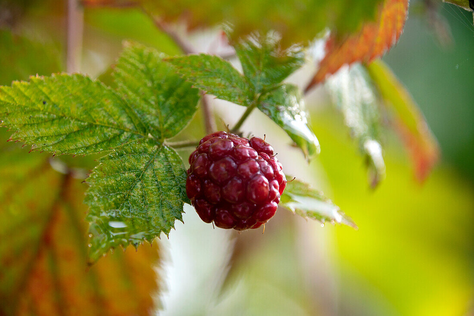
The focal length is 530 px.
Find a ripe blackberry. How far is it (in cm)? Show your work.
Location: (234, 180)
Edge pixels: (197, 147), (273, 215)
Apparent size = √((273 - 197)² + (215 - 147)²) = 102 px
True size ≈ 1.5 cm
Depth = focal length · true size / apparent size = 530 · 1.5 / 102 = 7.8 cm
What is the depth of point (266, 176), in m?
0.081
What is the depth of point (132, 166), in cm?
8.2
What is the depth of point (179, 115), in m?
0.092
